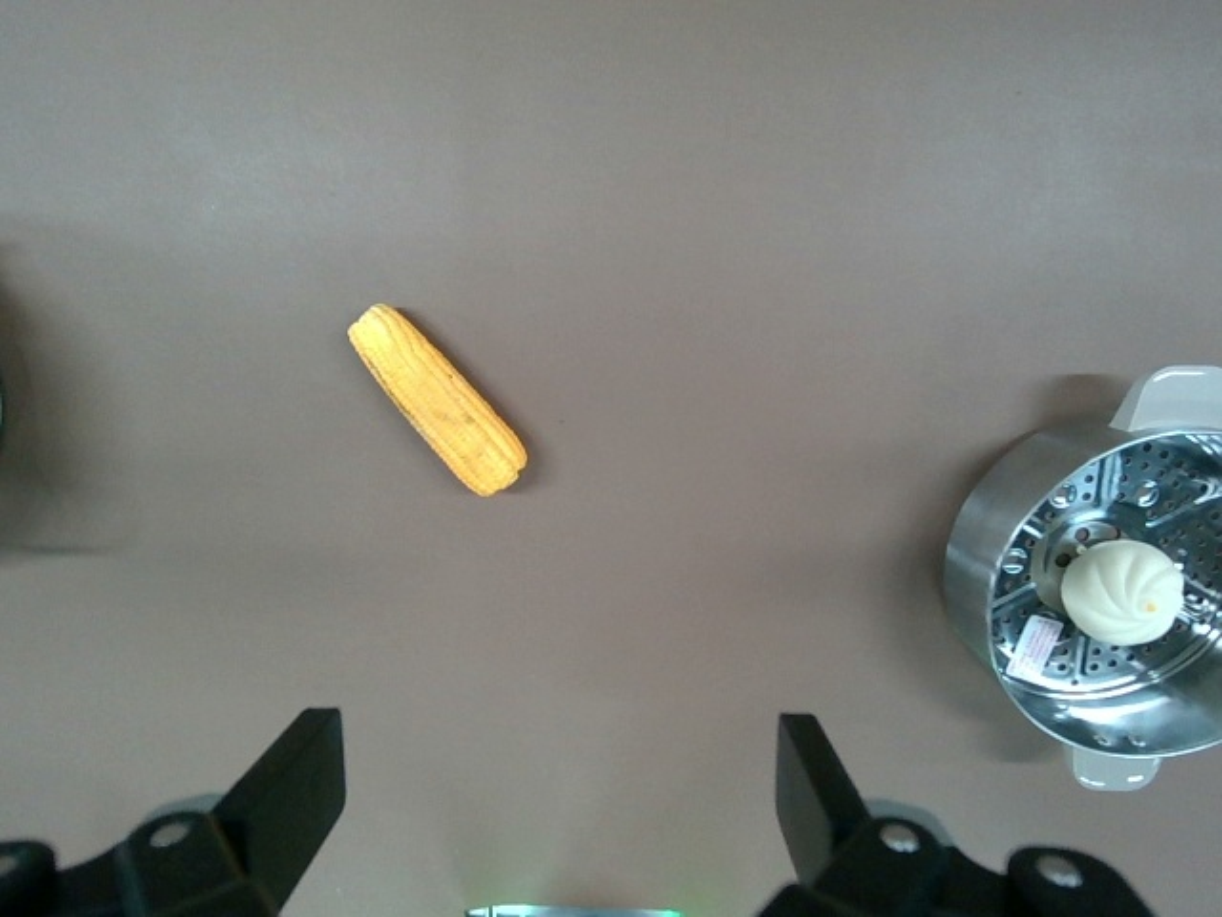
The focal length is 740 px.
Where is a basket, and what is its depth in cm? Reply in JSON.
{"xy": [993, 575], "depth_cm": 49.0}
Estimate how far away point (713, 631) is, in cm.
58.7
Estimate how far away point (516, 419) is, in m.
0.552
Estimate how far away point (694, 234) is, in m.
0.518
